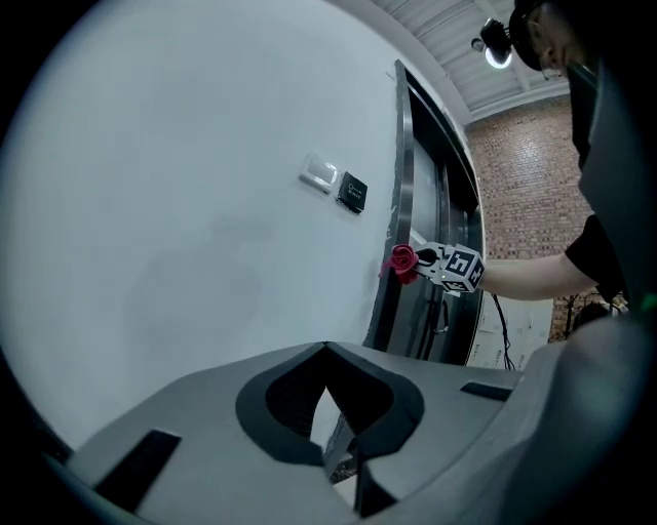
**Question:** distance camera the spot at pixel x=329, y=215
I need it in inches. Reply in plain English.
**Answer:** From the lens, the spot at pixel x=329, y=215 is about 13.6 in away.

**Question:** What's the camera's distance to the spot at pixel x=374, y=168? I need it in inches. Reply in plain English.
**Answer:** Relative to the camera, the spot at pixel x=374, y=168 sits at a depth of 16.8 in.

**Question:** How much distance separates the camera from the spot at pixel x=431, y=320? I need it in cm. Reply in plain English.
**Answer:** From the viewpoint of this photo, the spot at pixel x=431, y=320 is 91.5 cm away.

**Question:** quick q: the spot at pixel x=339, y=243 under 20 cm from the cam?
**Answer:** no

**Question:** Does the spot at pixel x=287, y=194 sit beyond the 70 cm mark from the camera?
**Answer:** no

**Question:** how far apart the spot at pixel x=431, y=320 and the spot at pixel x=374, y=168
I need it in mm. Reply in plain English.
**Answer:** Taking depth into account, the spot at pixel x=431, y=320 and the spot at pixel x=374, y=168 are 1033 mm apart.

